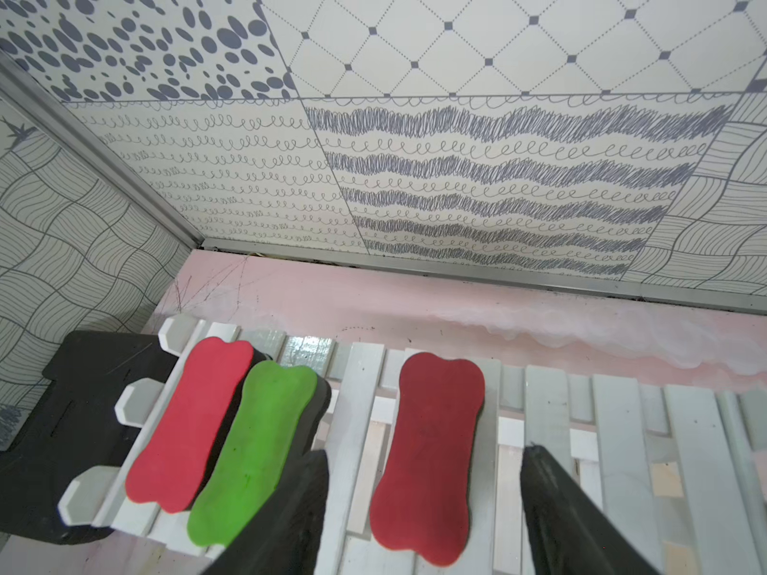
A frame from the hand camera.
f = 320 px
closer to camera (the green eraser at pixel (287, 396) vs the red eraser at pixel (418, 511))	the red eraser
